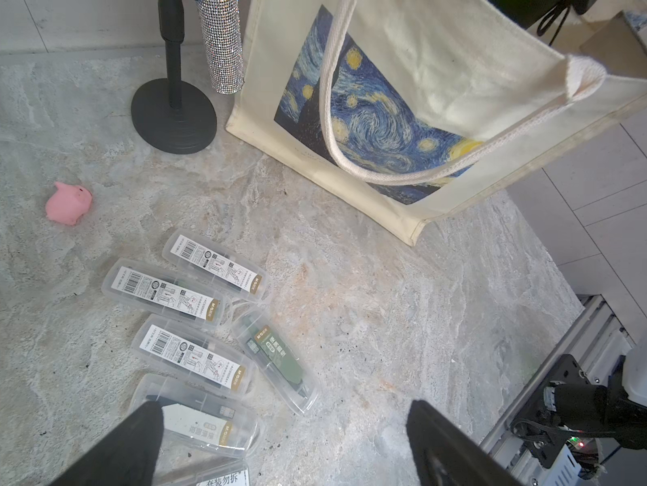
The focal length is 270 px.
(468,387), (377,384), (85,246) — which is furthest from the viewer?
(468,387)

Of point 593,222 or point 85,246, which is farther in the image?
point 593,222

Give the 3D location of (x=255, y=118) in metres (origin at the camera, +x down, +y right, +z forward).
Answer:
(-0.163, -0.099, 0.380)

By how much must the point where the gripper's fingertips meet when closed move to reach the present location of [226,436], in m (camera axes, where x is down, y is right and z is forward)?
(0.134, -0.089, 0.172)

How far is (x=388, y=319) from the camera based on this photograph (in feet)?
1.337

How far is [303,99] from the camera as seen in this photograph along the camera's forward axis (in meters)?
0.316

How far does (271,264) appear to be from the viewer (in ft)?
1.170

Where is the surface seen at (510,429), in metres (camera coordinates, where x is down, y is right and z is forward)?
(0.256, 0.271, 0.426)

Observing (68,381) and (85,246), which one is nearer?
(68,381)

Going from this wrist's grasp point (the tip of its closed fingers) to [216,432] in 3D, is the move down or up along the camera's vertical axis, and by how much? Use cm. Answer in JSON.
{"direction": "down", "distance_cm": 12.9}

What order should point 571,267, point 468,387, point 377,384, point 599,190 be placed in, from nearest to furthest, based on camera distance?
point 377,384
point 468,387
point 599,190
point 571,267

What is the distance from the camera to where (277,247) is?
0.369 m

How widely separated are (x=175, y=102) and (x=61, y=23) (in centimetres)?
19.0

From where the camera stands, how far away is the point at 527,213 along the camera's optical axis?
693 millimetres

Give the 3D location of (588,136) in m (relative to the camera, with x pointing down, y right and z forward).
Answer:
(-0.088, 0.235, 0.283)

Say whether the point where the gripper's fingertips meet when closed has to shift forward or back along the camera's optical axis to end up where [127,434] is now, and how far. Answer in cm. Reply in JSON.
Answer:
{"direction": "back", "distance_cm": 2.7}

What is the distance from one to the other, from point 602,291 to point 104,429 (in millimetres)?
893

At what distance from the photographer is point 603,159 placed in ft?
1.941

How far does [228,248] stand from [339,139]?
7.25 inches

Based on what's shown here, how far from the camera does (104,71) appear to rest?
1.138 ft

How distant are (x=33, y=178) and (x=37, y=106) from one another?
95 millimetres

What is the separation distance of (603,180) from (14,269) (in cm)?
92.3

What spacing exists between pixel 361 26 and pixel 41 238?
0.368m

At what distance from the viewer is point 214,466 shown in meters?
0.250

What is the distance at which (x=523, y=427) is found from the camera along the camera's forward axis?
423 millimetres

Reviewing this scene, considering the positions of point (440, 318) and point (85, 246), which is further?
point (440, 318)

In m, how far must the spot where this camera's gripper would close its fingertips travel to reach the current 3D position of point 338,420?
0.276
